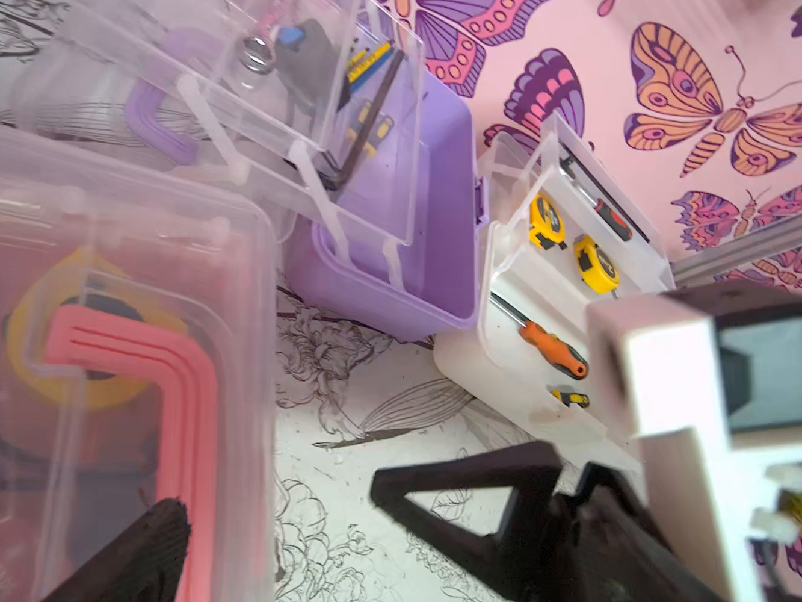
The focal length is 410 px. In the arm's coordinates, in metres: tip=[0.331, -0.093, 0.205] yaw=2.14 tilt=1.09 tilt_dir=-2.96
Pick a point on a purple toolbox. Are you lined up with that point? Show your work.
Purple toolbox: at (391, 254)
Going straight down, the gripper lands at: (188, 527)
Error right in the picture ≈ 0.075 m
Error up in the picture ≈ 0.154 m
Picture right, in the arm's axes = (cos(yaw), sin(yaw)) = (cos(2.14), sin(2.14)) = (-0.539, 0.842)
Picture up, in the arm's axes = (-sin(yaw), cos(yaw)) = (-0.842, -0.539)
Move = error right * picture right + error up * picture up = 0.075 * (-0.539, 0.842) + 0.154 * (-0.842, -0.539) = (-0.170, -0.020) m
New position = tip + move = (0.331, -0.093) + (-0.170, -0.020) = (0.161, -0.113) m
Distance to move = sqrt((-0.170)^2 + (-0.020)^2) = 0.171 m
Lined up (within 0.02 m)? 0.171 >= 0.02, so no
